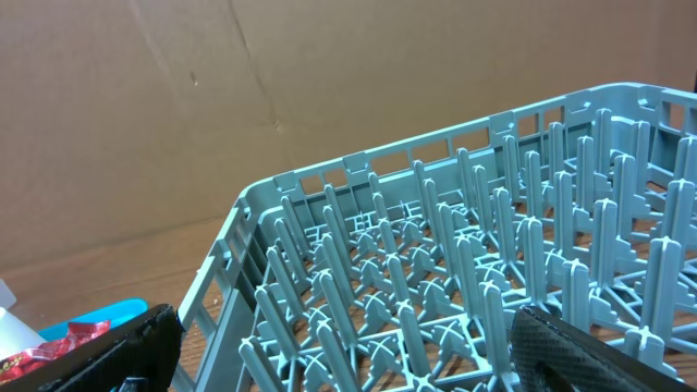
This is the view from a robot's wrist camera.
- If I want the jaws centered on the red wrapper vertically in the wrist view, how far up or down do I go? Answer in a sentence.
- Aligning the fingers with the red wrapper, as seen in the wrist camera, takes a vertical move of 23.5 cm down.
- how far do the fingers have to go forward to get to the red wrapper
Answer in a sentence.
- For the fingertips to be even with the red wrapper, the arm must advance 22.4 cm.
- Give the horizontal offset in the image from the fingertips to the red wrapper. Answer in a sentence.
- The sideways correction needed to align the end effector with the red wrapper is 29.4 cm to the left.
